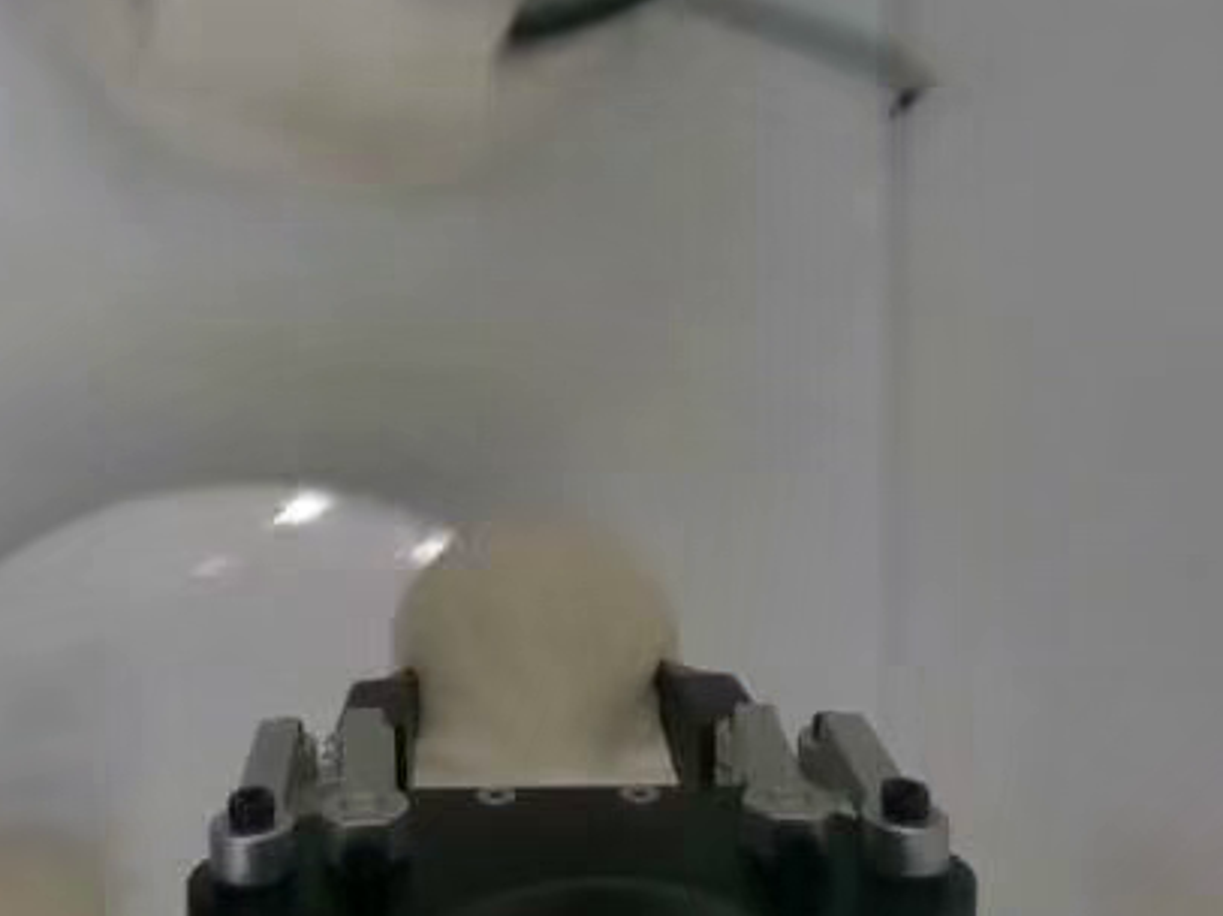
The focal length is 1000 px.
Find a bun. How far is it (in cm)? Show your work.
Location: (534, 634)
Opposite edges: (396, 655), (676, 655)
Size in the image = 676 - 396 = 280 px
True size ≈ 6.7 cm
Distance from the camera = focal length × true size / size in the image = 1000 × 6.7 / 280 = 23.9 cm
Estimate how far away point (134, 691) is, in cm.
38.1
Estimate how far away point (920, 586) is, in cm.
48.9
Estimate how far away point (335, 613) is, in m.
0.402
